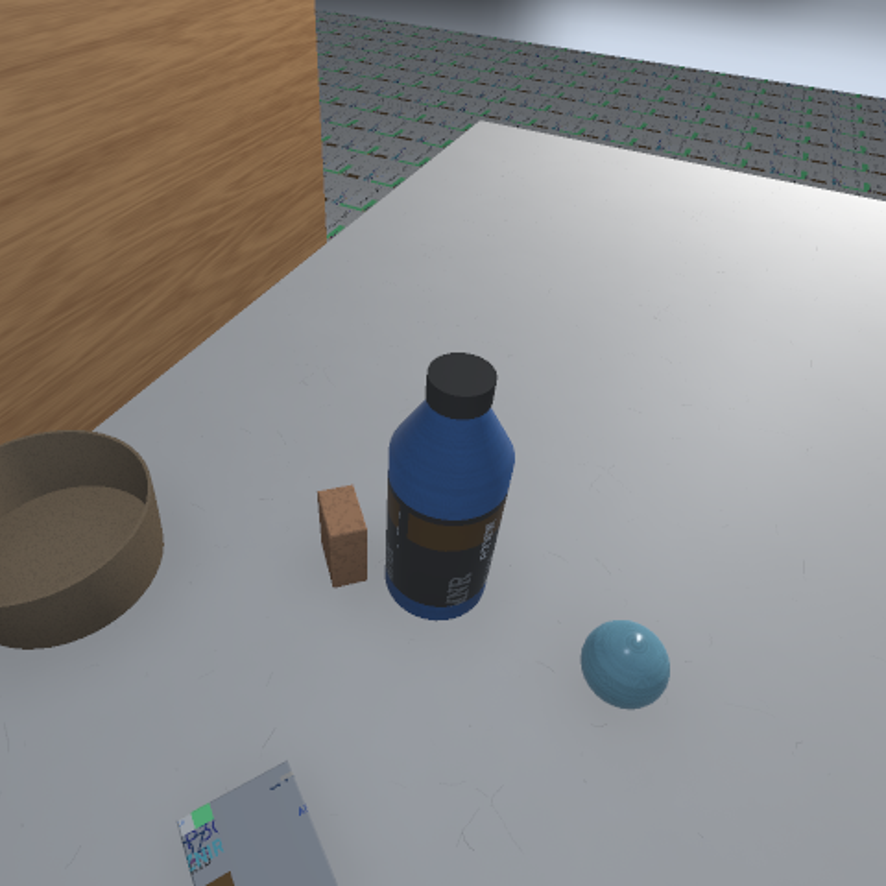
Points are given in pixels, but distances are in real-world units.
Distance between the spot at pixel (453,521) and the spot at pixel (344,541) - 74 mm
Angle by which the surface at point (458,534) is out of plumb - 0°
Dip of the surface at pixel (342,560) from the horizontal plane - 90°
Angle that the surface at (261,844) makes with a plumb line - 90°
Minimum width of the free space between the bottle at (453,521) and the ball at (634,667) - 61 mm
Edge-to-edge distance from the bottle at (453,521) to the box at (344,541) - 10 mm
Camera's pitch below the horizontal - 45°
